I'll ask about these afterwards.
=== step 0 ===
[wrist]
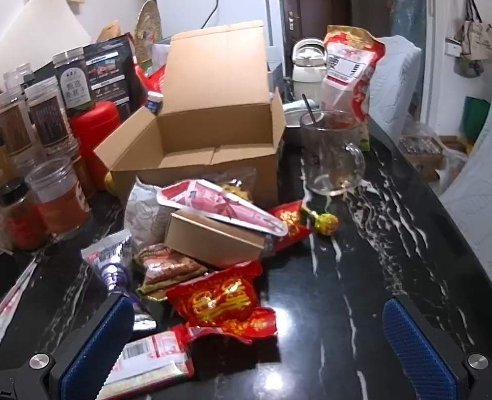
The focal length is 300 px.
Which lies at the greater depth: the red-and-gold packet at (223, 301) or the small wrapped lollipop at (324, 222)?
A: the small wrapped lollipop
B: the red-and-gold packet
A
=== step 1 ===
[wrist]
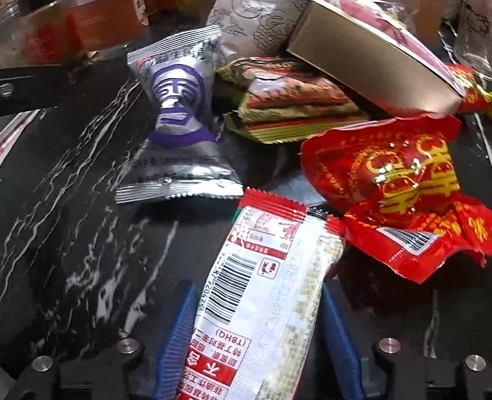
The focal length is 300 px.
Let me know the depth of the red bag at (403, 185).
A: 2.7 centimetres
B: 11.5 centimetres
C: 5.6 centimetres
B
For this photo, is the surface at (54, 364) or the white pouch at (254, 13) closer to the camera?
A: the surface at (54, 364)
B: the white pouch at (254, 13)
A
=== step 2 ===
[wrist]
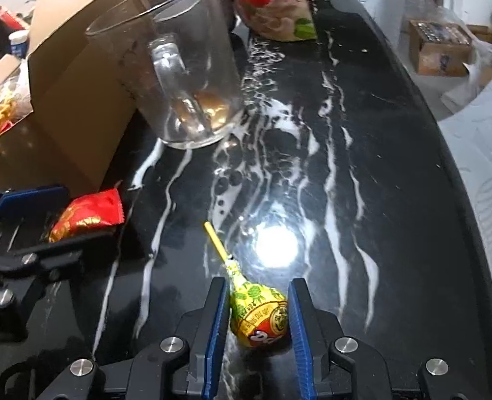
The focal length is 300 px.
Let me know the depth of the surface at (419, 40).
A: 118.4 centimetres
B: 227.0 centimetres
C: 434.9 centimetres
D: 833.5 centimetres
A
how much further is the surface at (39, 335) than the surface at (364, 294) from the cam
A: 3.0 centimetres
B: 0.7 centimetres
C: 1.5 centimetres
A
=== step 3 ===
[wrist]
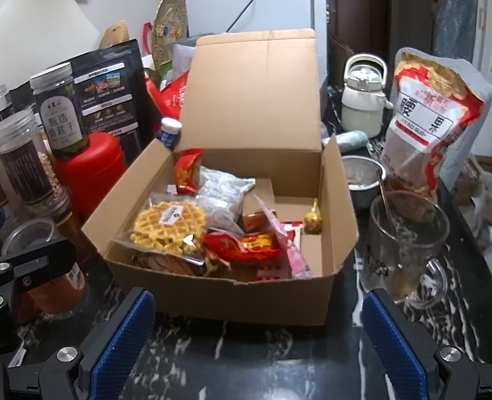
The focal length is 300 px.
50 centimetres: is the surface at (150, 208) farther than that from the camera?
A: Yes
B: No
B
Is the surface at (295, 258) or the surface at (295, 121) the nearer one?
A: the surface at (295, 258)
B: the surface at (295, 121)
A
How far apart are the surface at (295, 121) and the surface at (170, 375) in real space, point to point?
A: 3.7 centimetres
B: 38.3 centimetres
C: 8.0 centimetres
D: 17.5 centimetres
B
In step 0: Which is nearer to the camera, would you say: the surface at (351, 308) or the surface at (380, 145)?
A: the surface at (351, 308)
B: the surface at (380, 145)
A
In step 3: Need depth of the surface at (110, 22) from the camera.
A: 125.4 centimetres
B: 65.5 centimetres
B
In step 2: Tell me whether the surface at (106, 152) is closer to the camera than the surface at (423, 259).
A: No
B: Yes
A
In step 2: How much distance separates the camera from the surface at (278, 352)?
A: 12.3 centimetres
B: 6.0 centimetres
A
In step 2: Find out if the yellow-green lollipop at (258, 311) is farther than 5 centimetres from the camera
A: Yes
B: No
A
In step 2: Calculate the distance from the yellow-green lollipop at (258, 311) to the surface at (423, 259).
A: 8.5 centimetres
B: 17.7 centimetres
A
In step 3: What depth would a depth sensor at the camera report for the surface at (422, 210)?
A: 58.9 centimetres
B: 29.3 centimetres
B
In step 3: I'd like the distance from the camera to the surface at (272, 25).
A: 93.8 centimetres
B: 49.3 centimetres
A
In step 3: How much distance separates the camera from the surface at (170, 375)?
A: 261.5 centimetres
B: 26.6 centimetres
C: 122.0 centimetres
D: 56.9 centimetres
B
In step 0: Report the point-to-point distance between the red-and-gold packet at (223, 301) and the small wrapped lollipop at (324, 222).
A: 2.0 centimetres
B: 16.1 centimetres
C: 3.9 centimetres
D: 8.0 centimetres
B
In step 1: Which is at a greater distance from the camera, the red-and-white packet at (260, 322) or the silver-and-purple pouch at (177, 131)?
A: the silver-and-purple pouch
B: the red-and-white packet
A
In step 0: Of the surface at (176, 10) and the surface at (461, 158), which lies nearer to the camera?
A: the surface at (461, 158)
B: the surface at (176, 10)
B
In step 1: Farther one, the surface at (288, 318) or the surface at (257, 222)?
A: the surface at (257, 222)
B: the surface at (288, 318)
A
